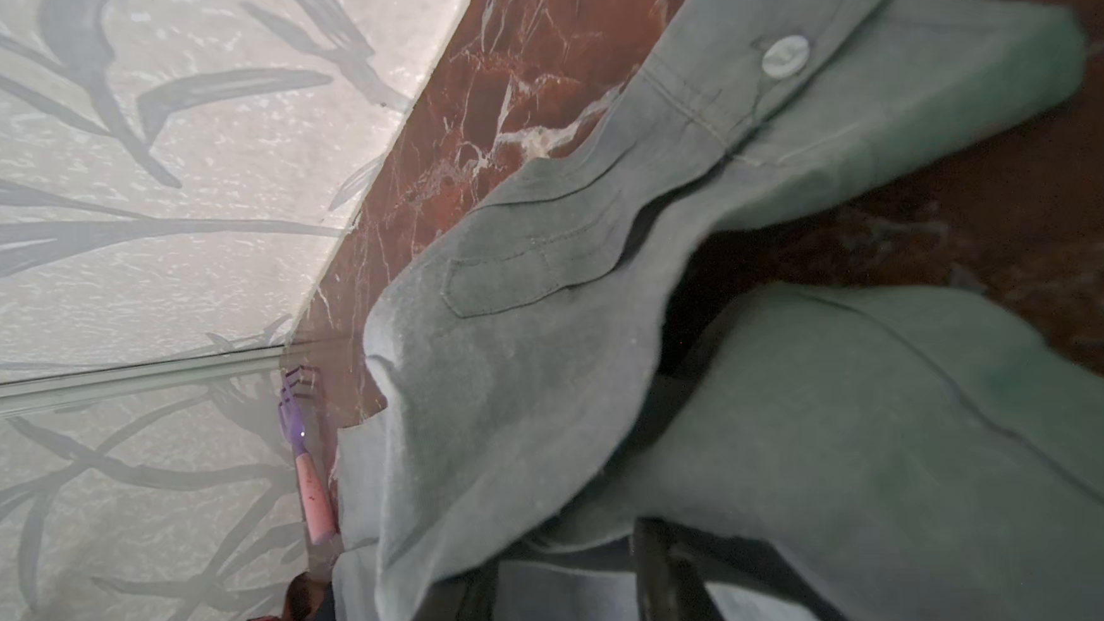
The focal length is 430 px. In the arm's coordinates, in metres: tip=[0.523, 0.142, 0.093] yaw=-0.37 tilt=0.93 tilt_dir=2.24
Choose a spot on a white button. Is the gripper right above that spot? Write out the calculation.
White button: pixel (788, 53)
Going straight down, the gripper lands at: (725, 431)
Gap right in the picture ≈ 0.021 m
Gap up in the picture ≈ 0.108 m
Picture right, in the arm's axes = (cos(yaw), sin(yaw)) = (cos(-0.37), sin(-0.37)) = (0.932, -0.362)
Picture up, in the arm's axes = (-sin(yaw), cos(yaw)) = (0.362, 0.932)
Move = gap right × picture right + gap up × picture up = 0.021 × (0.932, -0.362) + 0.108 × (0.362, 0.932) = (0.059, 0.093) m
Goal = tip + move = (0.523, 0.142) + (0.059, 0.093) = (0.582, 0.235) m
Length of the move = √(0.059² + 0.093²) = 0.110 m
Lined up (within 0.02 m)? 0.110 ≥ 0.02, so no
